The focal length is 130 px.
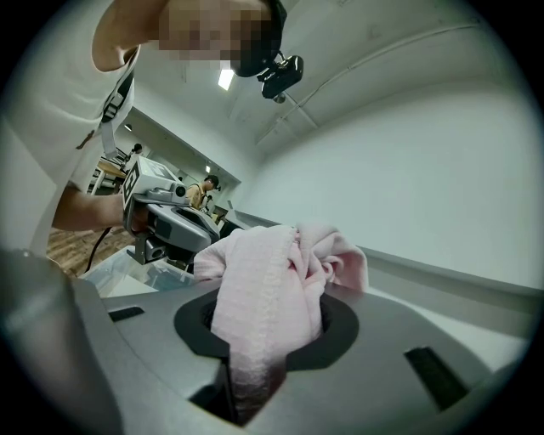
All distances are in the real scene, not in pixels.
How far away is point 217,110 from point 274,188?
261.0cm

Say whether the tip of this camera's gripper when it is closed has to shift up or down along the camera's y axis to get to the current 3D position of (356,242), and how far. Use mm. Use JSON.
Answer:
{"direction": "down", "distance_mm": 88}

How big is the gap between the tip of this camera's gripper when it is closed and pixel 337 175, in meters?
1.029

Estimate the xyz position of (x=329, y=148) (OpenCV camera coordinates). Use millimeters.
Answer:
(630, -681, 1174)

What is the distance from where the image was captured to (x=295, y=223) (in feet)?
3.313

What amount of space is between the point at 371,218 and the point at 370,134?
2.587ft

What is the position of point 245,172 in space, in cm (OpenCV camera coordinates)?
(-55.6, -100.4, 296.3)

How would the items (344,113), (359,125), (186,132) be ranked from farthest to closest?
(186,132) > (344,113) > (359,125)

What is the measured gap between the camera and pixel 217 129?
254.7 centimetres

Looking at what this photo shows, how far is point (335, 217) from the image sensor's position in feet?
2.430

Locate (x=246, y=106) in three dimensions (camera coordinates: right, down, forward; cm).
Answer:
(-43.5, -217.1, 213.5)

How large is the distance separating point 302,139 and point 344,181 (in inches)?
58.42

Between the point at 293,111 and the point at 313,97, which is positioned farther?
the point at 293,111

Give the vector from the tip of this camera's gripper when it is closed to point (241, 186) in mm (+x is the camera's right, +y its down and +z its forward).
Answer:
(-618, -698, 2832)

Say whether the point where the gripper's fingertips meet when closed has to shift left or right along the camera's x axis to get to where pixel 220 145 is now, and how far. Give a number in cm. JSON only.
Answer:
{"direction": "left", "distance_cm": 108.5}

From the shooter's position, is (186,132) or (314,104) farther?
(186,132)

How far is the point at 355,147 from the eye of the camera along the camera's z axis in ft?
2.874

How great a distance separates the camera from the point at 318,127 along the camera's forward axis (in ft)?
5.528

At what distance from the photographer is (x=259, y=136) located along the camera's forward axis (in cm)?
286.6

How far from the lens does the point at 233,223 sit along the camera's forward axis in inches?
73.66

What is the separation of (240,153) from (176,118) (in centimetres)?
171.3

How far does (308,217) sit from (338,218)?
0.255 meters

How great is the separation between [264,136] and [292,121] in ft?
2.679

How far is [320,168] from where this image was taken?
3.715 feet

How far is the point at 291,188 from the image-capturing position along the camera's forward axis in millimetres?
1372

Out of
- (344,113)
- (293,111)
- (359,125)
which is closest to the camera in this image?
(359,125)

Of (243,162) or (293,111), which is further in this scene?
(243,162)
